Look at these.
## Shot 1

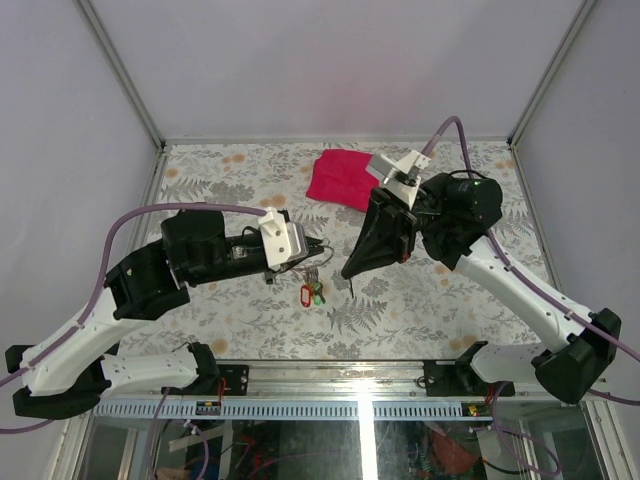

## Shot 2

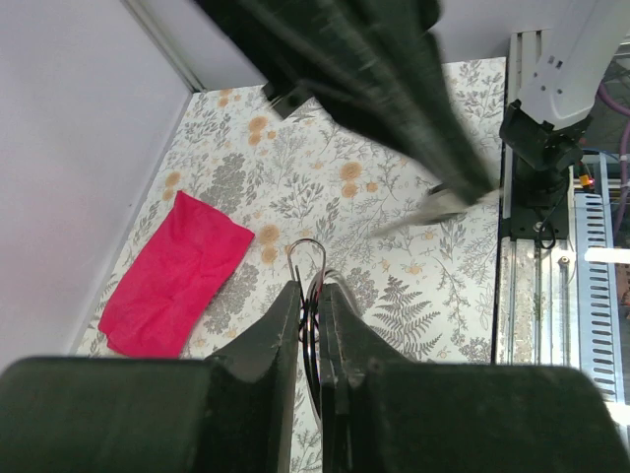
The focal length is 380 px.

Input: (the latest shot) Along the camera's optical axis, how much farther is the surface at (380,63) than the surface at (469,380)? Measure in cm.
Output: 7 cm
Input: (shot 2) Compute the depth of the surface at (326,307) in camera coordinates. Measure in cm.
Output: 11 cm
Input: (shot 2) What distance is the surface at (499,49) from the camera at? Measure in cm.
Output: 72 cm
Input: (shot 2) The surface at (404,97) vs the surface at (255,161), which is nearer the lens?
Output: the surface at (404,97)
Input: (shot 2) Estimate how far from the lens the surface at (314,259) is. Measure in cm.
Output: 62 cm
